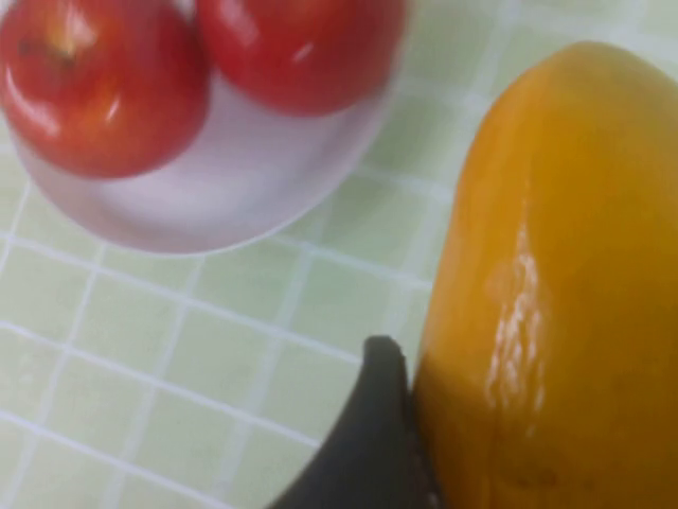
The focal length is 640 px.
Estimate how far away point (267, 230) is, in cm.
30.7
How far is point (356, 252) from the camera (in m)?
0.31
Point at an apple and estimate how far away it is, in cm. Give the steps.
Location: (307, 57)
Endpoints: (212, 57), (394, 57)
Size in pixels = 394 - 212 = 182 px
True size ≈ 7.1 cm
Depth = focal length · true size / size in pixels = 640 · 7.1 / 182 = 25.0 cm
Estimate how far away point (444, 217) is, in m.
0.30
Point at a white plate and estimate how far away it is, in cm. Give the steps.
Location: (257, 169)
Endpoints: (64, 212), (384, 113)
Size in pixels = √((384 - 64)² + (212 - 113)²) = 335 px
True size ≈ 16.2 cm
Depth = focal length · true size / size in pixels = 640 · 16.2 / 335 = 30.9 cm
